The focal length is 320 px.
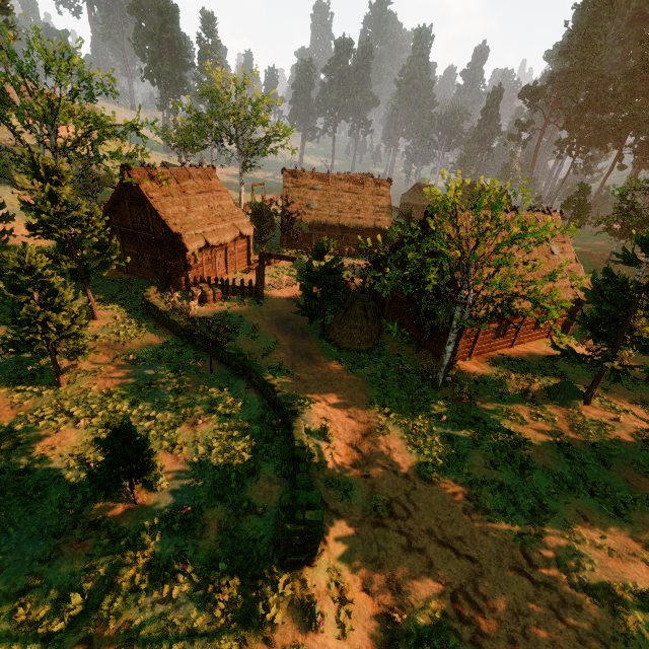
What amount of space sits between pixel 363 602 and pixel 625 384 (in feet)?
66.2

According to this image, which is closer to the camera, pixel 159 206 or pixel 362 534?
pixel 362 534

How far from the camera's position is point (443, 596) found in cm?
904

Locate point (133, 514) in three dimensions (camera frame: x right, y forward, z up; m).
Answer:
(-5.97, 10.13, -5.94)

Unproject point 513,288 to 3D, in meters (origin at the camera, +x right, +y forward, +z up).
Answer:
(10.97, 18.83, 2.09)

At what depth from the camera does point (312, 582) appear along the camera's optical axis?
29.0 ft

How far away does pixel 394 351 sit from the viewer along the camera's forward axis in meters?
19.9

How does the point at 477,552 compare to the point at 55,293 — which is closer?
the point at 477,552

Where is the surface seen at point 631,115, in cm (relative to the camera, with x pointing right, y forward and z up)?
(4803, 5081, 3279)

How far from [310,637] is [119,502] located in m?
7.01

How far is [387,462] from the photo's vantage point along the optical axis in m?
12.8

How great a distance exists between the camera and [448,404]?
16.1m

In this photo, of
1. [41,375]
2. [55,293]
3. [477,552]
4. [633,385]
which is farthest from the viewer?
[633,385]

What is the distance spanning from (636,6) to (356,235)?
76823mm

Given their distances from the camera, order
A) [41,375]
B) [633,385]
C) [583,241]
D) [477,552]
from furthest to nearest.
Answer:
[583,241] > [633,385] > [41,375] > [477,552]

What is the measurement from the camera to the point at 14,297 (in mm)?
11898

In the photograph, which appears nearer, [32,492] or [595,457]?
[32,492]

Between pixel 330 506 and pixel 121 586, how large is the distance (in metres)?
6.18

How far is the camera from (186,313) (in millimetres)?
20453

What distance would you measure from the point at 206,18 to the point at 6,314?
9044 cm

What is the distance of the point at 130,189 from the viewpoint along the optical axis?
22.7 meters

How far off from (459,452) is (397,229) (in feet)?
33.7

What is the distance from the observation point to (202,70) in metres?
79.2
